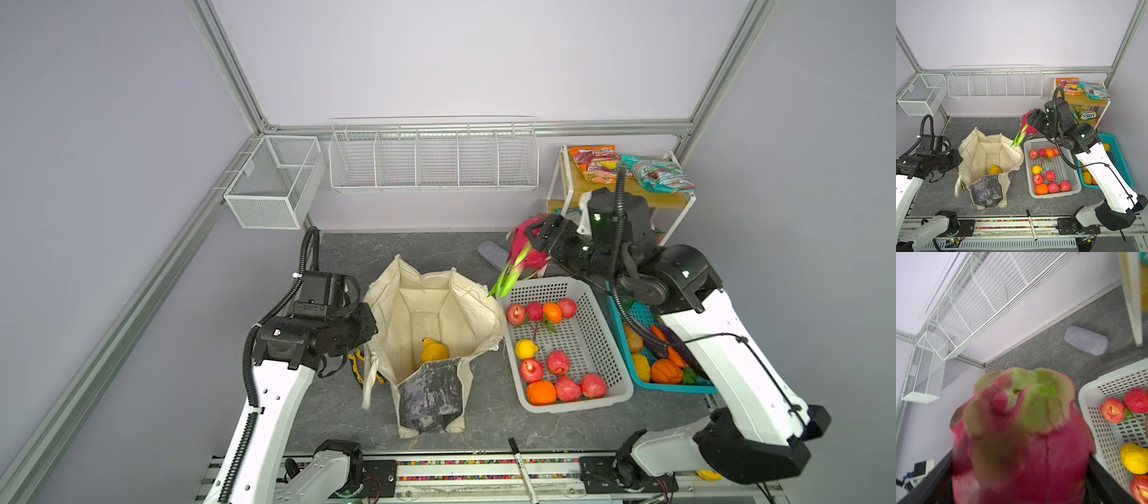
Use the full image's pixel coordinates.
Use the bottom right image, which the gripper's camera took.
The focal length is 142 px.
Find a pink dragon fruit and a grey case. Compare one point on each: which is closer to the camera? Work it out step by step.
Pink dragon fruit: pixel (1020, 437), depth ~ 6.2 cm
Grey case: pixel (1085, 340), depth ~ 47.2 cm
Comparison: 6.2 < 47.2
Closer: pink dragon fruit
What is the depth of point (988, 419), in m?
0.07
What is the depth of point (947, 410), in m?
0.74
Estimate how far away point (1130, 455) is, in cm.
30.8
